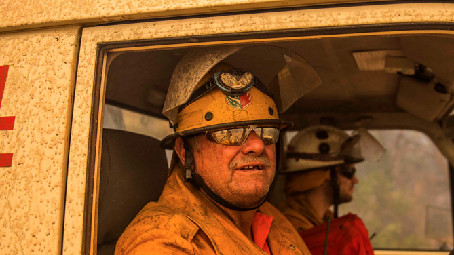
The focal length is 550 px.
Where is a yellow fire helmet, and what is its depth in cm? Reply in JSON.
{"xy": [224, 104], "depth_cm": 117.3}
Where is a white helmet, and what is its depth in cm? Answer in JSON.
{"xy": [322, 149], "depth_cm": 192.4}
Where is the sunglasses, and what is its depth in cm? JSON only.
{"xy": [243, 135], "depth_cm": 117.4}
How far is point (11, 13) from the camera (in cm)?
96.2
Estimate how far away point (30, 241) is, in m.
0.88
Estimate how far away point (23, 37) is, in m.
0.95
